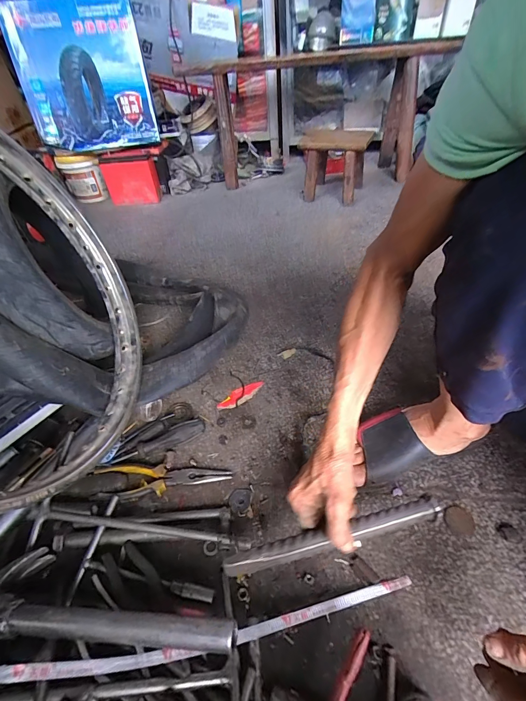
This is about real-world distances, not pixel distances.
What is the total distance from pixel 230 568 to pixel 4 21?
1.74 meters

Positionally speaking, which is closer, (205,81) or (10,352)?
(10,352)

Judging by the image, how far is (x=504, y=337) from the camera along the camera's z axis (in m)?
0.24

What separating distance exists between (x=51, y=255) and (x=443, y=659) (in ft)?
3.08

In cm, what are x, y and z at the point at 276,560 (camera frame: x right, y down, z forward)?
(1.3, 21.3, 34.1)

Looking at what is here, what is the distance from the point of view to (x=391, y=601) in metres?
0.38

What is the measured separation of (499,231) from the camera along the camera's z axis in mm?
198

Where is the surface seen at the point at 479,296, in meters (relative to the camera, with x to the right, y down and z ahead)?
(0.150, -0.037, 0.233)

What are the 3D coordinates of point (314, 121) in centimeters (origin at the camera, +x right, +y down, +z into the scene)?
(27.2, -121.9, 178.5)

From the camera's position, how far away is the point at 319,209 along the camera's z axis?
4.200ft

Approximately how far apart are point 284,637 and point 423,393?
426 mm

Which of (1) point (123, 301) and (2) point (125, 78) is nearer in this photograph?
(1) point (123, 301)

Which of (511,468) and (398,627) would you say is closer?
(398,627)

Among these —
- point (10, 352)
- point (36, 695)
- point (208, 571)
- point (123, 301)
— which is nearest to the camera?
point (36, 695)

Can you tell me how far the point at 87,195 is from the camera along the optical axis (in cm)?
146.3

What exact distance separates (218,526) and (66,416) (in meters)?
0.34

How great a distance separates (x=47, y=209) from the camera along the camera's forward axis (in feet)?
1.78

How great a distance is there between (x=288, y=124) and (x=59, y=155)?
1058 mm

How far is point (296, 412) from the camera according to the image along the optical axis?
0.58 m

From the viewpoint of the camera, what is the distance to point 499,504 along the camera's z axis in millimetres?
451

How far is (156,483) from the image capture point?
474mm

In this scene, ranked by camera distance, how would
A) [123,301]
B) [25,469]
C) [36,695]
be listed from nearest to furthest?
1. [36,695]
2. [25,469]
3. [123,301]

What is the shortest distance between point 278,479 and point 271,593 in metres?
0.14
